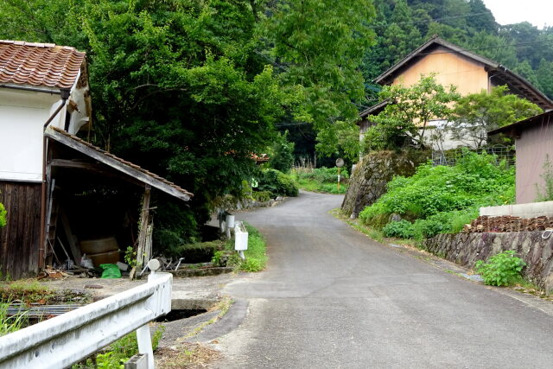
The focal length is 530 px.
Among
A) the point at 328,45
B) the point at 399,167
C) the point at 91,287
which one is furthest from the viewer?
the point at 399,167

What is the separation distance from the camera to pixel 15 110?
12.2 meters

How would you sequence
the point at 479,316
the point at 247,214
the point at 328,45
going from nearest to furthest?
the point at 479,316, the point at 328,45, the point at 247,214

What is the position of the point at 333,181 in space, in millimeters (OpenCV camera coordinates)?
(5612, -257, 52625)

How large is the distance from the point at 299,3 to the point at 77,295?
42.7ft

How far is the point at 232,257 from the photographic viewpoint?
47.2 feet

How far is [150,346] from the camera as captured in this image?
183 inches

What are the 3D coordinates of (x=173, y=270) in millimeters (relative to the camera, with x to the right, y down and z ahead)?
(-2633, 2203, 13531)

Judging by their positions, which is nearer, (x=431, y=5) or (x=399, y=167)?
(x=399, y=167)

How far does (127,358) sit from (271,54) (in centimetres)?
1570

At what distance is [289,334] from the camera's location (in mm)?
6680

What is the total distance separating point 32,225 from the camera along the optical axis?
40.6 feet

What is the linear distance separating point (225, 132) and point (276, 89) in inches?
107

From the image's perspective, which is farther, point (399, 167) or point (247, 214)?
point (247, 214)

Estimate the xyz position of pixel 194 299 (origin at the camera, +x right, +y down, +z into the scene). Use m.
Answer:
(-1.47, 2.07, 9.57)

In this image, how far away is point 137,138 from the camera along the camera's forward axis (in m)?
16.2

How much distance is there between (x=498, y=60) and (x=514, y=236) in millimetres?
45981

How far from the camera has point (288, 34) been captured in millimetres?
19297

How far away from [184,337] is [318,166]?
53790 millimetres

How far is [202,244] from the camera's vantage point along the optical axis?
16.5m

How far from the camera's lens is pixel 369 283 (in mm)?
11312

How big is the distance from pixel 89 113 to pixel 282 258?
8035 millimetres

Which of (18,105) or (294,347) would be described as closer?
(294,347)
